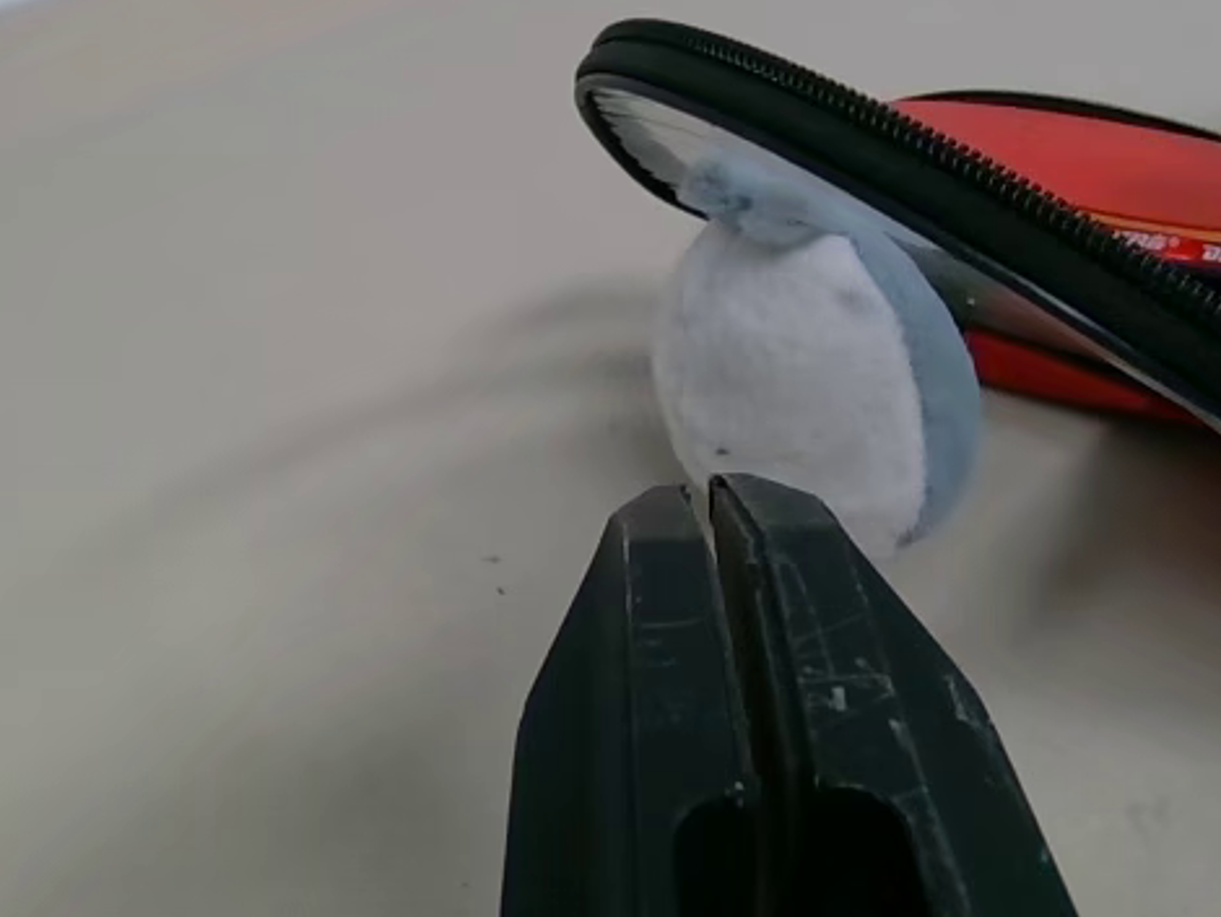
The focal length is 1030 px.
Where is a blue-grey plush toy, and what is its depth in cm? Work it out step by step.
Pixel: (811, 359)
Edge pixels: (667, 292), (978, 423)
Apparent span = √((978 - 667)² + (423 - 292)²) = 337 px
True span ≈ 5.3 cm
Depth = focal length × true span / apparent span = 1030 × 5.3 / 337 = 16.2 cm
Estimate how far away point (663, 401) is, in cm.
17.1
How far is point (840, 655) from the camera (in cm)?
6.8
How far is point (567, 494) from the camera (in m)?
0.202
